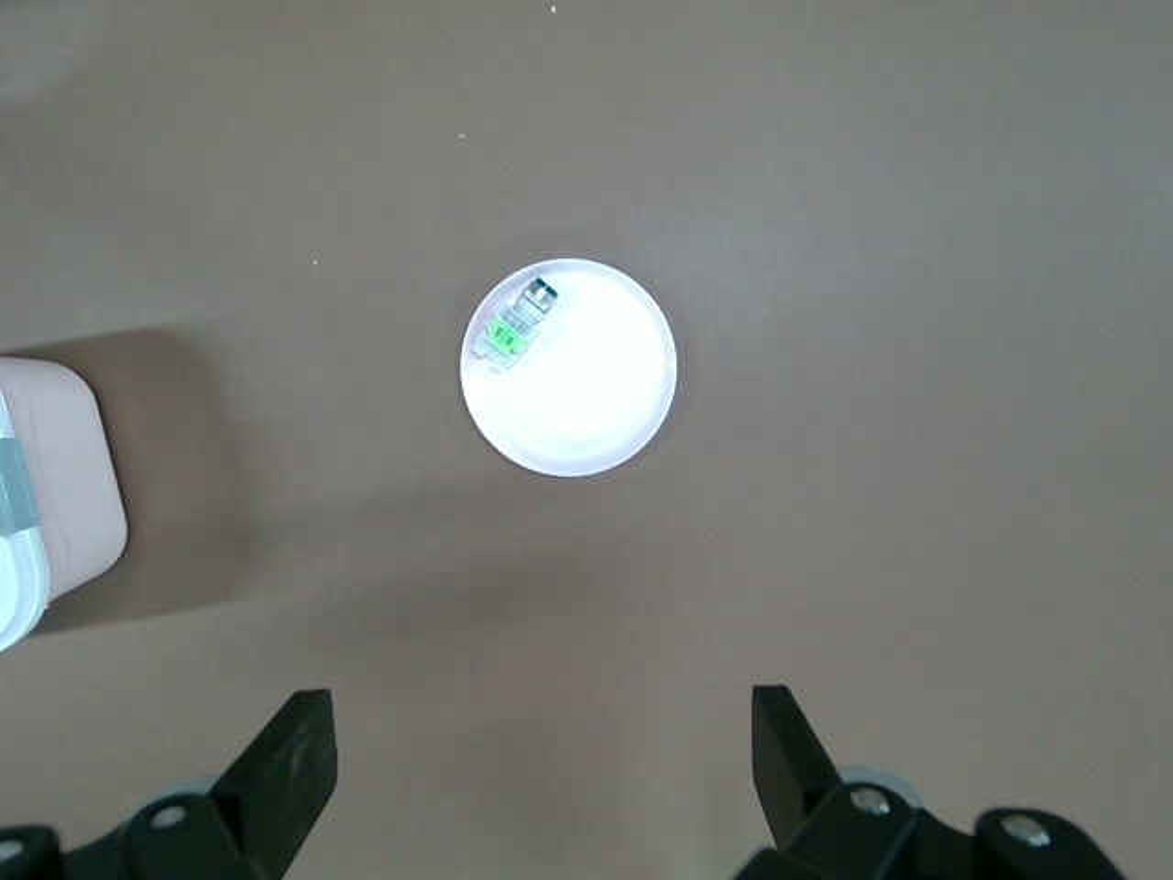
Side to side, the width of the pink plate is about 7.4in.
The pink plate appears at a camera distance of 24.4in.
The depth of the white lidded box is 20.6in.
